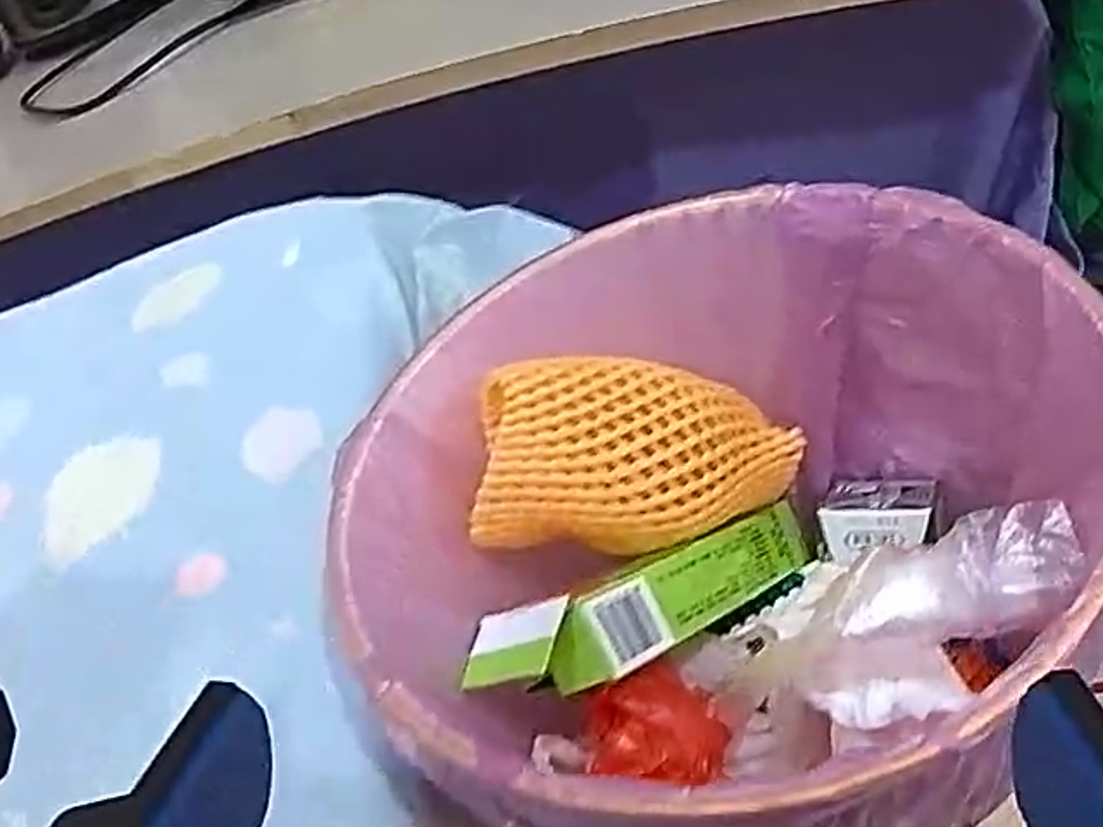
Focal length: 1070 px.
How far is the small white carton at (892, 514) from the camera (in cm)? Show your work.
True span ~ 4.5 cm
Opposite edges: (821, 528), (934, 506)
Span in the image = sqrt((934 - 821)**2 + (528 - 506)**2) = 115 px
Distance from the camera = focal length * true span / span in the image = 1070 * 4.5 / 115 = 41.9 cm
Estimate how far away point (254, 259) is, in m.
0.497
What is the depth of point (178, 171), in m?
0.568
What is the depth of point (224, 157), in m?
0.562
